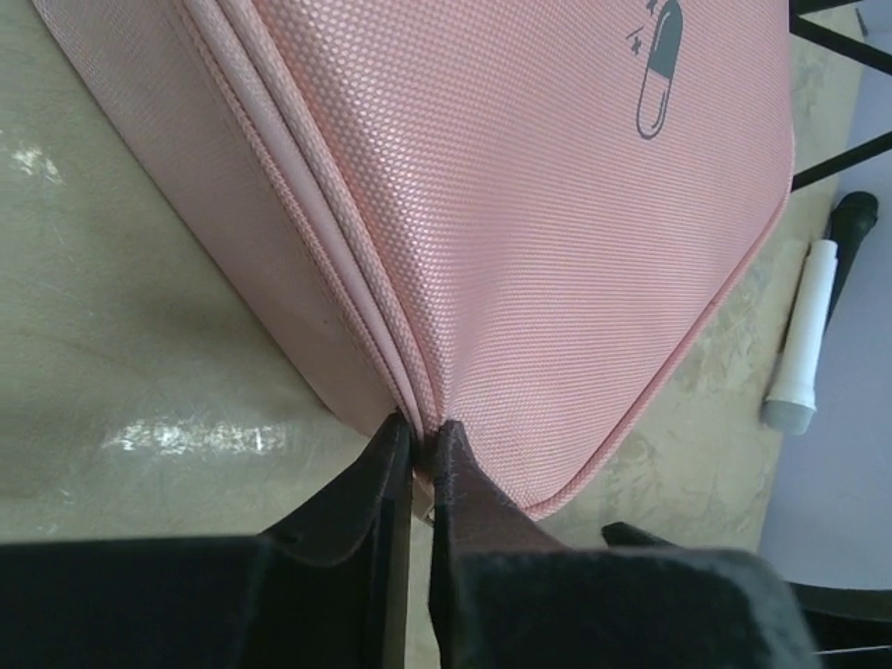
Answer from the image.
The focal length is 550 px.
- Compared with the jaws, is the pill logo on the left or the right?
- Right
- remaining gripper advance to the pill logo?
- Roughly 83 millimeters
